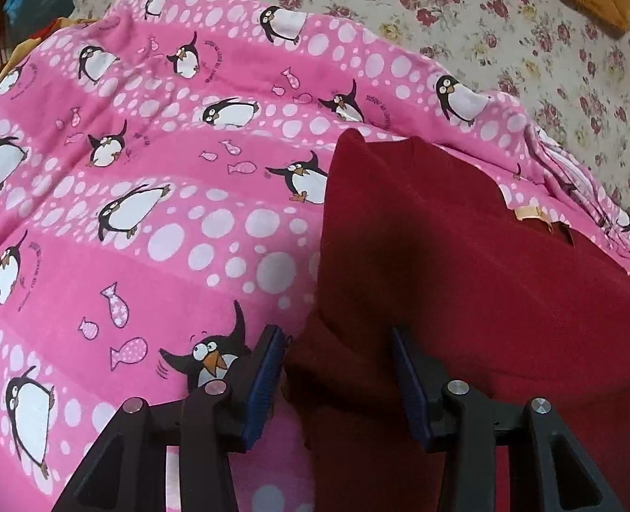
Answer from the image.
From the look of it, point (289, 65) is 0.240 meters from the camera.
The distance from point (289, 65) to point (159, 305) is 0.246 meters.
Point (201, 320) has a depth from the camera of 0.122 meters.
The depth of point (159, 305) is 0.122 meters.
Seen from the camera, point (155, 298) lies at a depth of 0.123 meters.
